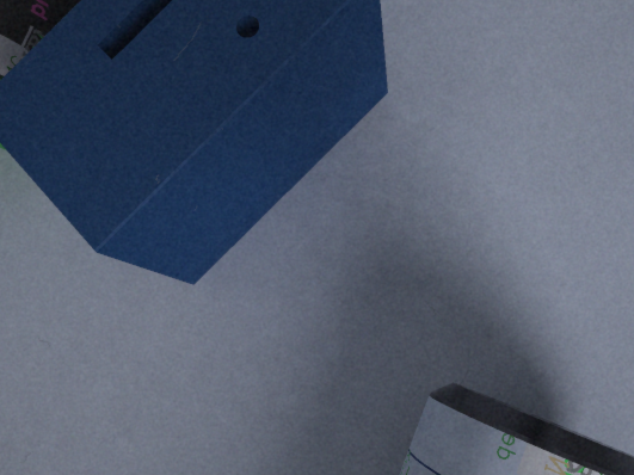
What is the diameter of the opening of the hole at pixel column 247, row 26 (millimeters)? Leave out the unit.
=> 5
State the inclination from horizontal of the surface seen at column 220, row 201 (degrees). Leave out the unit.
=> 90
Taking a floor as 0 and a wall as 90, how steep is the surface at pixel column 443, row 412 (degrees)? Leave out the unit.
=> 61
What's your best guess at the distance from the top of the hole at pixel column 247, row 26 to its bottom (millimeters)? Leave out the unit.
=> 5
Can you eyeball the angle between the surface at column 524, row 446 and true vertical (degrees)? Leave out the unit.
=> 75
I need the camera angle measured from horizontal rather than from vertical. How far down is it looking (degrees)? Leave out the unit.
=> 77
